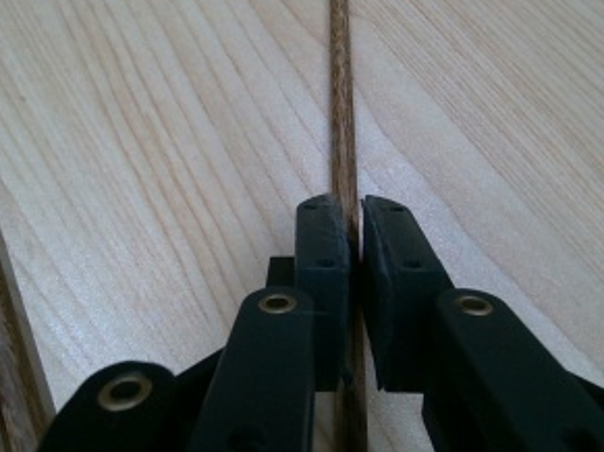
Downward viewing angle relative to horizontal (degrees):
68
